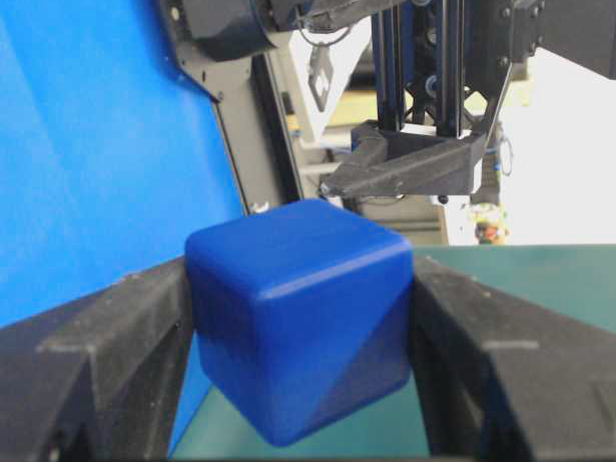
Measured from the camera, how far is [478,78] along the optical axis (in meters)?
0.316

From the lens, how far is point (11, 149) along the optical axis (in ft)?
1.494

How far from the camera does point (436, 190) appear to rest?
0.303 m

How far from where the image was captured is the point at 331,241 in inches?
5.48

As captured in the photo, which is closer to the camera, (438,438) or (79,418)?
(79,418)

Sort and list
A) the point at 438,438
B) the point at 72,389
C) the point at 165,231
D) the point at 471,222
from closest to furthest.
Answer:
the point at 72,389, the point at 438,438, the point at 165,231, the point at 471,222

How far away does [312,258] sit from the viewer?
0.132m

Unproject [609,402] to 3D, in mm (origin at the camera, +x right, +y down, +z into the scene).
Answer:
(36, 21, 79)

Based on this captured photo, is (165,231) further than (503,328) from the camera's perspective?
Yes

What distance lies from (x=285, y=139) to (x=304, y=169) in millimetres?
1580

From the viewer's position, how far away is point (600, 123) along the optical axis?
9.642 ft

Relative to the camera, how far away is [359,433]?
63.0cm

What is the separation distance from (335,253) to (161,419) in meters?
0.048

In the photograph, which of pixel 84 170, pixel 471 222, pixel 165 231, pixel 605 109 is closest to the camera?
pixel 84 170

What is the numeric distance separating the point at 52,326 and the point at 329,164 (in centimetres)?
234.1

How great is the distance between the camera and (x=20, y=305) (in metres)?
0.462

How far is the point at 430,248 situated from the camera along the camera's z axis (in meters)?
0.883

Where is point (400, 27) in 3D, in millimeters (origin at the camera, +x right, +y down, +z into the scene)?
(44, -98, 314)

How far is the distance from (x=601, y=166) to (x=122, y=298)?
126.78 inches

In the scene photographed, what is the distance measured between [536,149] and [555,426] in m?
3.201

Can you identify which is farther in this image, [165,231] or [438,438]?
[165,231]

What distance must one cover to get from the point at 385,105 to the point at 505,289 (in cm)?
48.6

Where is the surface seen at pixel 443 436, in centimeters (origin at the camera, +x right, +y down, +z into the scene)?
(2.5, 3.8, 11.9)
